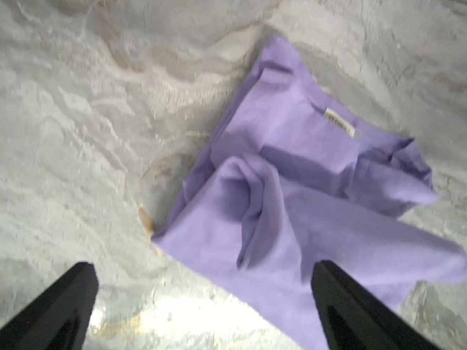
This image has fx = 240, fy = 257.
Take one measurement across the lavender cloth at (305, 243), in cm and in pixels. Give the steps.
Real size ~ 23.6 cm
Opposite edges: (258, 312), (385, 131)
Size in pixels = sqrt((385 - 258)**2 + (312 - 131)**2) = 221 px
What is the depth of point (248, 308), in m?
0.243
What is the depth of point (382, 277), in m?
0.187
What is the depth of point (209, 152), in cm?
22.6
